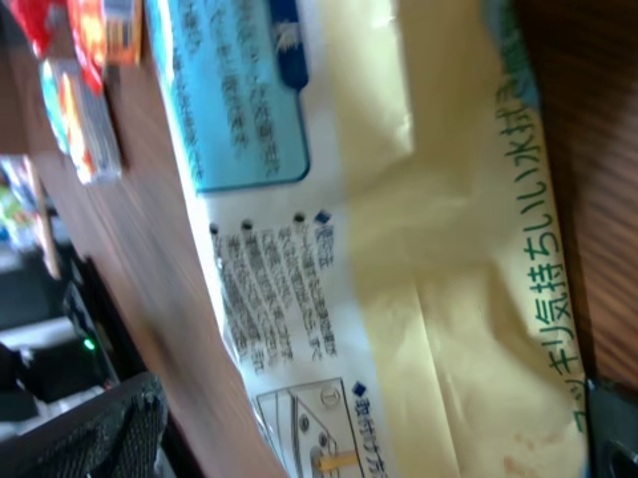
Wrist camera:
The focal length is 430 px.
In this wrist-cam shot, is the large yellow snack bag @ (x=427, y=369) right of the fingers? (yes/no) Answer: yes
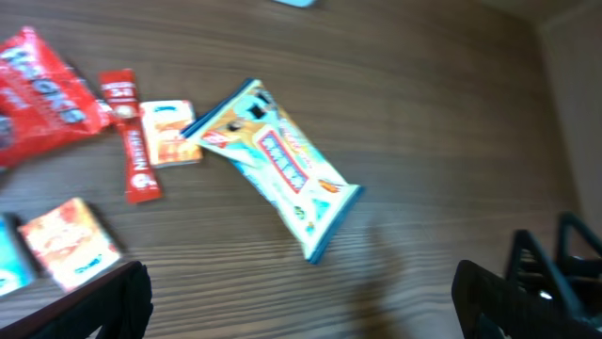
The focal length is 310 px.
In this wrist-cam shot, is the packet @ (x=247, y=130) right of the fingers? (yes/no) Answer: no
